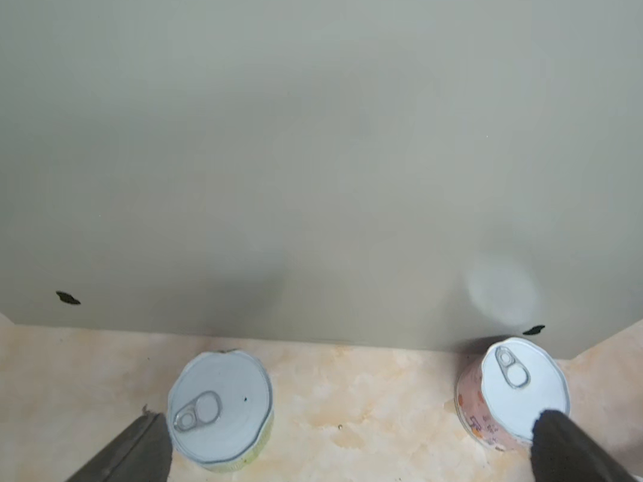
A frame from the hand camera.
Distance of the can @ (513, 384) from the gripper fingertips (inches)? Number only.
11.0
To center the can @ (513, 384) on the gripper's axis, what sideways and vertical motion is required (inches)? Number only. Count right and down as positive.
5.4, 6.9
